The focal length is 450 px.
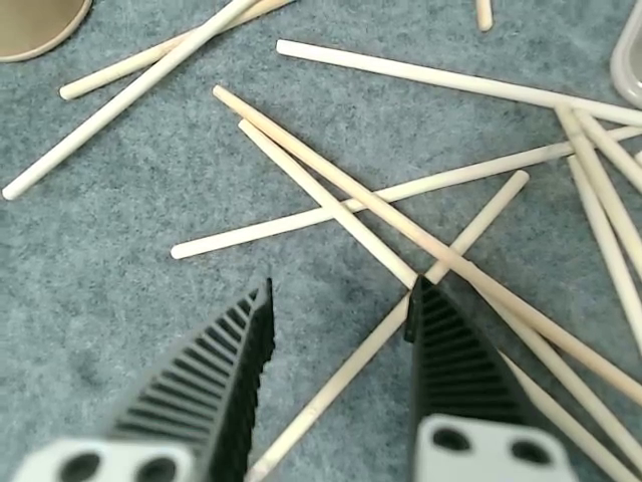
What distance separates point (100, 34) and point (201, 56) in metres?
0.05

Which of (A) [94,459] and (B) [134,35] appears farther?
(B) [134,35]

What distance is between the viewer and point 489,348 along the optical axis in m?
0.10

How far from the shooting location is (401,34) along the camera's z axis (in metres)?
0.18

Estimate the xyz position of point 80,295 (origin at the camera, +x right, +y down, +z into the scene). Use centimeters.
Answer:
(-8.8, 1.9, 16.8)

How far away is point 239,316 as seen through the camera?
114mm

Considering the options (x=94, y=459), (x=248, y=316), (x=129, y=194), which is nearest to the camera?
(x=94, y=459)

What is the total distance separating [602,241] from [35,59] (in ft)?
0.77

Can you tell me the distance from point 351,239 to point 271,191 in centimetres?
3.6

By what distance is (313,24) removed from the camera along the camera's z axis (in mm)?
187

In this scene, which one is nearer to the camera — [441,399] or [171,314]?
[441,399]

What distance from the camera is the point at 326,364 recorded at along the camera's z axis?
15.5 centimetres

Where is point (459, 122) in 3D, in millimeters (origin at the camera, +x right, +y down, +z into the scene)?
(53, -46, 172)

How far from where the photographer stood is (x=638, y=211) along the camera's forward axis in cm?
15.9

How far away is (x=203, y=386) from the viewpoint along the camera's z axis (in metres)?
0.09

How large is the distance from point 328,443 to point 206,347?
0.225ft

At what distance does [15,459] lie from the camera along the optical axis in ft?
0.52

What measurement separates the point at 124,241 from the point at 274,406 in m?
0.08

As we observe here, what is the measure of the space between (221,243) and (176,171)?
0.117 ft

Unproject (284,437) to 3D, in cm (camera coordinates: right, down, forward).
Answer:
(-1.2, 6.2, 14.7)

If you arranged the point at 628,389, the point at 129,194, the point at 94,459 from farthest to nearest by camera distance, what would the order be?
the point at 129,194 > the point at 628,389 > the point at 94,459

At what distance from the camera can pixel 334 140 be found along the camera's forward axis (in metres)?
0.17

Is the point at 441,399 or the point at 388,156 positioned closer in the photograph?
the point at 441,399
